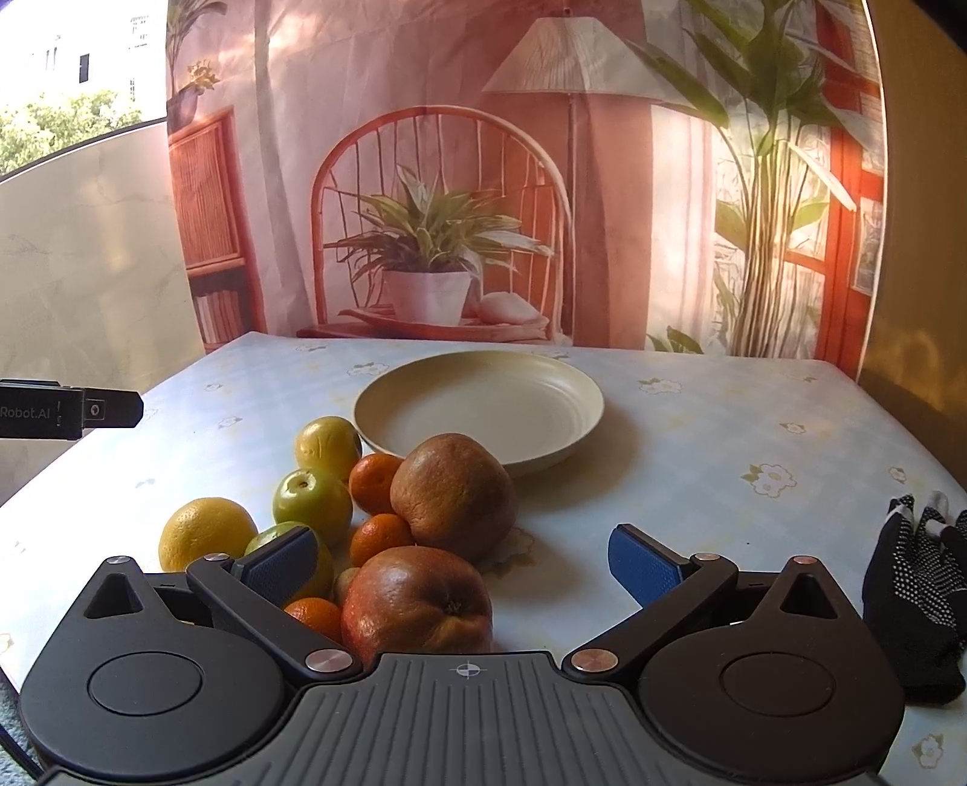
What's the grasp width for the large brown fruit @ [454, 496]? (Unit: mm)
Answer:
64 millimetres.
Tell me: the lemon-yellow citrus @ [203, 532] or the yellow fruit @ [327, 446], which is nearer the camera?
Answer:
The lemon-yellow citrus.
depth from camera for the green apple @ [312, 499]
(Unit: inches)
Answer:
9.3 inches.
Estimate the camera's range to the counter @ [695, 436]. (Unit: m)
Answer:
0.331 metres.
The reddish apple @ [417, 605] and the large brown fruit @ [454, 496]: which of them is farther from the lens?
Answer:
The large brown fruit.
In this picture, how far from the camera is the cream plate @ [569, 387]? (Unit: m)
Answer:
0.382 metres.
